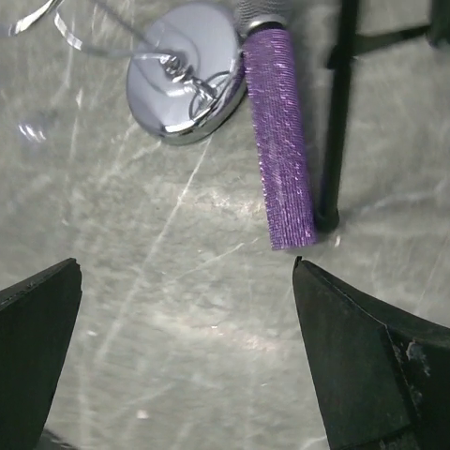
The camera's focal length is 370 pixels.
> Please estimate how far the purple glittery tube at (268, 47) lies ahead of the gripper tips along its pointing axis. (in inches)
8.8in
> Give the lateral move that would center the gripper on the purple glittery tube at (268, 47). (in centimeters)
Right 6.1cm
